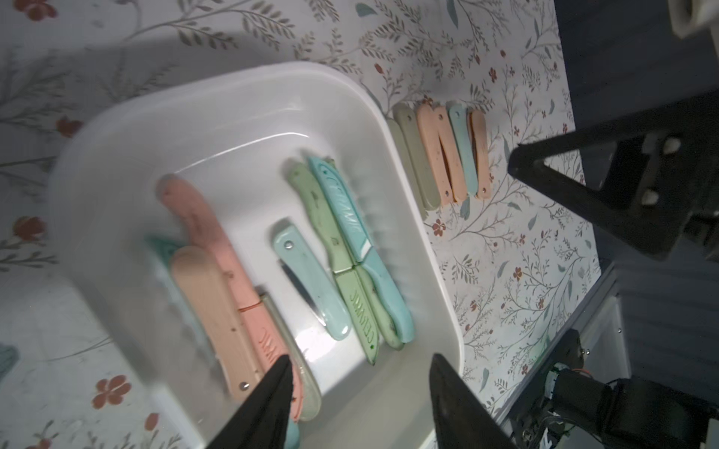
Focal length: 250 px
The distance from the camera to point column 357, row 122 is 6.5in.
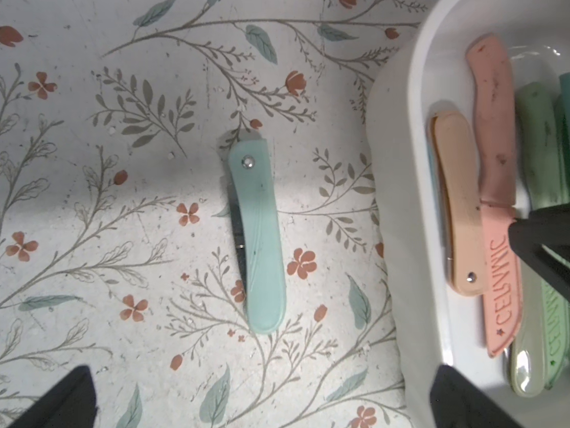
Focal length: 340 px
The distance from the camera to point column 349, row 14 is 7.3in.
